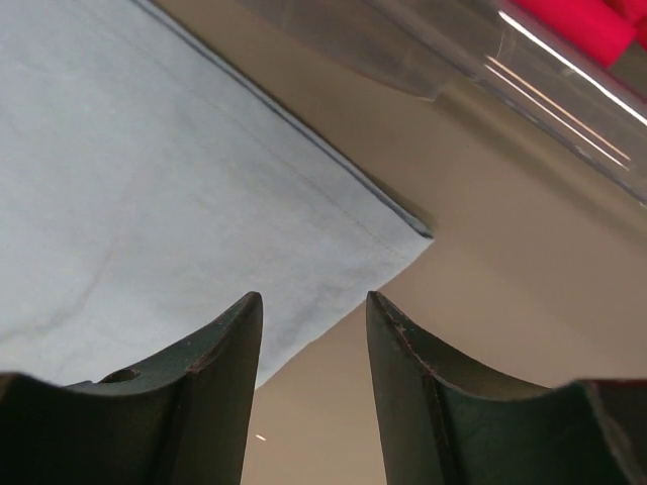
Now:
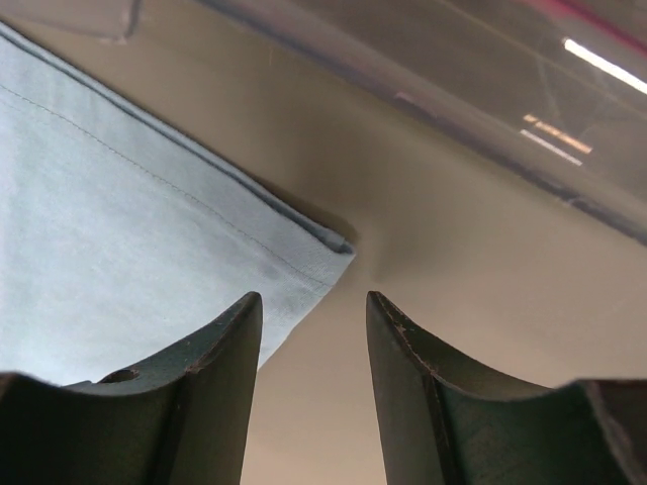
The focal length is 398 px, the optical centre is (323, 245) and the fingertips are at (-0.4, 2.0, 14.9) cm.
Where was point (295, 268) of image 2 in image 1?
[385, 245]
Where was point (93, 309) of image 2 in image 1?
[196, 266]
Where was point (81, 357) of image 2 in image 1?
[173, 306]
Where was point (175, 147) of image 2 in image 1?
[305, 140]
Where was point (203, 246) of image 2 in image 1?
[308, 220]
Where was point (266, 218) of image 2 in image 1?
[368, 204]
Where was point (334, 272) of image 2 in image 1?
[415, 251]
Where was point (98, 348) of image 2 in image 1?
[192, 299]
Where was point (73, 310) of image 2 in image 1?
[177, 265]
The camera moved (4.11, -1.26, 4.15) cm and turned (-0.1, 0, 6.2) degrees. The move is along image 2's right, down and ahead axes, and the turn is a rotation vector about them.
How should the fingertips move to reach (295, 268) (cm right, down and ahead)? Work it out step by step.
Same point in image 1: (385, 245)
Lens distortion: small
Corrected for the turn = (385, 245) rotated by (0.1, 0, -6.2) degrees = (385, 238)
Shift in x = 385 - 295 = 90 px
Pixels from centre = 385 - 323 = 62 px
Depth = (focal length * move right - pixels from centre * move ahead) / shift = (398 * 4.11 - 62 * 4.15) / 90 = (1635.78 - 257.3) / 90 = 1378.48 / 90 = 15.3 cm
Right of the camera = (x - centre x) * depth / focal length = (295 - 323) * 15.3 / 398 = -1.1 cm
Down from the camera = (y - centre y) * depth / focal length = (268 - 245) * 15.3 / 398 = 0.9 cm
From the fingertips = (right, down, depth) - fingertips = (-1.1, 0.9, 15.3) - (-0.4, 2.0, 14.9) = (-0.7, -1.1, 0.4) cm
Between the fingers? maybe
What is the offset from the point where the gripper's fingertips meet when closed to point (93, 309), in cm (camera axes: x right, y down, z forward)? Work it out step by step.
Same point in image 1: (196, 266)
Lens distortion: small
Corrected for the turn = (196, 266) rotated by (0.1, 0, -6.2) degrees = (199, 279)
Shift in x = 199 - 93 = 106 px
Pixels from centre = 199 - 323 = -124 px
Depth = (focal length * move right - pixels from centre * move ahead) / shift = (398 * 4.11 - (-124) * 4.15) / 106 = (1635.78 - (-514.6)) / 106 = 2150.38 / 106 = 20.3 cm
Right of the camera = (x - centre x) * depth / focal length = (93 - 323) * 20.3 / 398 = -11.7 cm
Down from the camera = (y - centre y) * depth / focal length = (309 - 245) * 20.3 / 398 = 3.3 cm
From the fingertips = (right, down, depth) - fingertips = (-11.7, 3.3, 20.3) - (-0.4, 2.0, 14.9) = (-11.3, 1.3, 5.4) cm
Between the fingers? no
